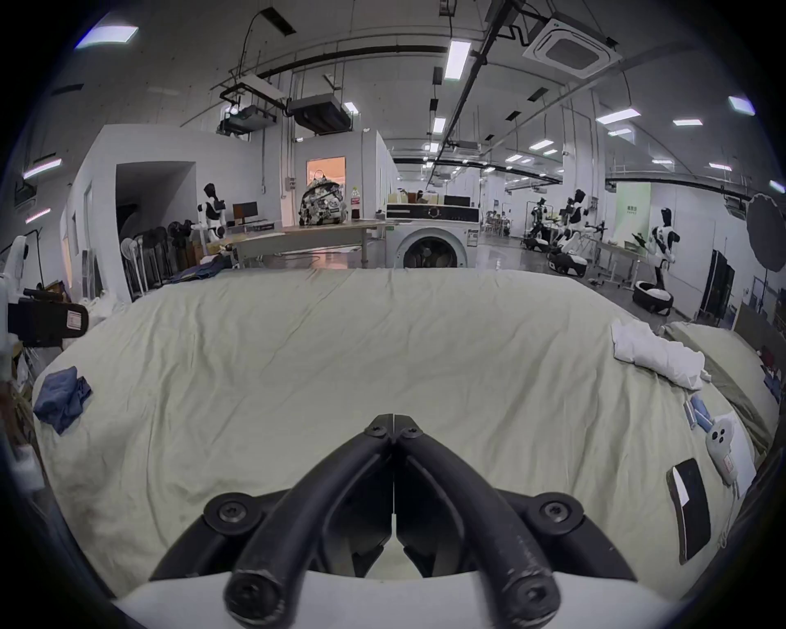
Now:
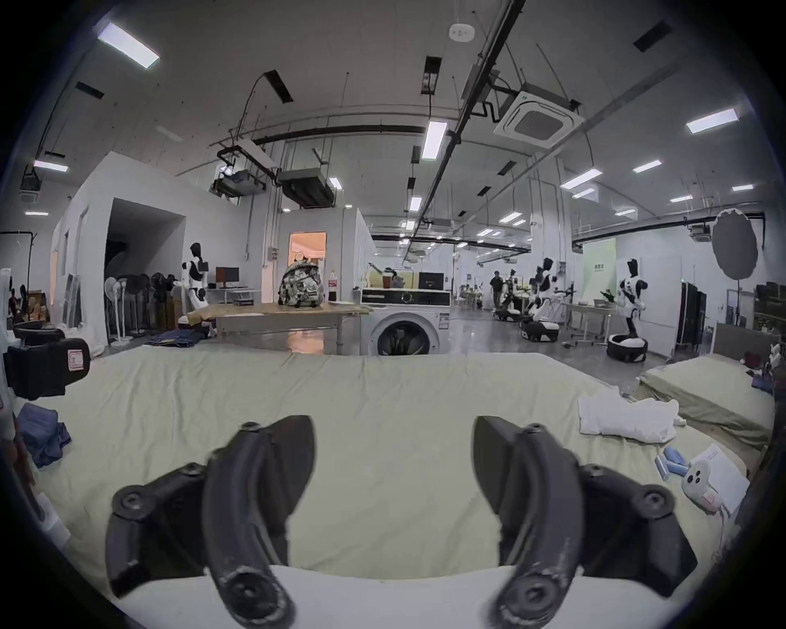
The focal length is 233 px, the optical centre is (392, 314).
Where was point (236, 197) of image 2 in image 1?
[246, 133]
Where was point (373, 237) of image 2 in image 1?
[395, 161]
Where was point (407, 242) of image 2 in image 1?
[431, 165]
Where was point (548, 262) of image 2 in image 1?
[580, 194]
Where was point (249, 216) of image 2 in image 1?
[261, 149]
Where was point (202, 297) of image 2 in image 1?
[221, 235]
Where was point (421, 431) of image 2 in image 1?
[453, 336]
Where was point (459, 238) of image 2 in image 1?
[486, 162]
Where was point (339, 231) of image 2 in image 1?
[358, 155]
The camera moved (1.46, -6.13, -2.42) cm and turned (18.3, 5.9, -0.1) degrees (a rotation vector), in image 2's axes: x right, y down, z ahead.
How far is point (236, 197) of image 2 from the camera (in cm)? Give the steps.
Same point in image 1: (246, 133)
Lens distortion: too large to triangulate
Depth by eye ~ 505.6 cm
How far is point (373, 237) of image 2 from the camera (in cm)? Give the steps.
Same point in image 1: (395, 161)
Lens distortion: too large to triangulate
Depth by eye ~ 828.6 cm
